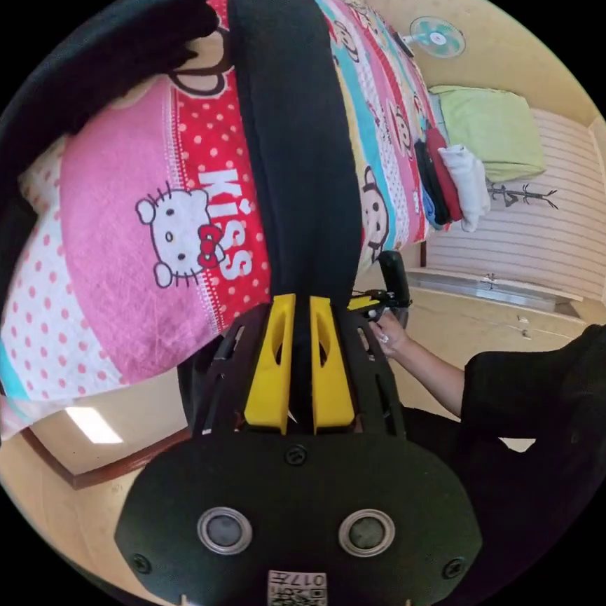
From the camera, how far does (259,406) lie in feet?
0.213

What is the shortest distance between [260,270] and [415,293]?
1844 millimetres

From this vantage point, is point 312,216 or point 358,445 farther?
point 312,216

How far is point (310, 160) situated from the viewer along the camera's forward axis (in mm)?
168

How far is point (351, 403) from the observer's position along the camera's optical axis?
6.6 centimetres

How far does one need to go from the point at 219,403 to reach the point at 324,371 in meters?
0.043

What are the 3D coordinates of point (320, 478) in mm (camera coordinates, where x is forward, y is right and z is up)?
(40, 5, -47)

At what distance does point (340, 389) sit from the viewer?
71 mm

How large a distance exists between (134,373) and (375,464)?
0.185 m

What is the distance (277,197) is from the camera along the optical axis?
6.38 inches

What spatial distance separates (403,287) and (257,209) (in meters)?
0.271

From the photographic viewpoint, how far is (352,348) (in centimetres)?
8.7

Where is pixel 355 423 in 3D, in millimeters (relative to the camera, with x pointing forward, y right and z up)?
(60, 18, -42)

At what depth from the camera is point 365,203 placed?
27.2 cm

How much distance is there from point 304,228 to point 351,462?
185 millimetres

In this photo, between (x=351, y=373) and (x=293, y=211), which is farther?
(x=293, y=211)

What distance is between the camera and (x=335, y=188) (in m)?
0.192

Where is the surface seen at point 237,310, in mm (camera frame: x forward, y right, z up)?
(179, -61, -7)

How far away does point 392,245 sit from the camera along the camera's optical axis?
37.4 cm

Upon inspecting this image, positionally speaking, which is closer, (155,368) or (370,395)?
(370,395)

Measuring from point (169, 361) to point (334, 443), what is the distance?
168 mm

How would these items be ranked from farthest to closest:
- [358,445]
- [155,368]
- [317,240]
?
[317,240] > [155,368] > [358,445]

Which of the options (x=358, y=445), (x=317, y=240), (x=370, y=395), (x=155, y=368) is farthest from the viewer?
(x=317, y=240)
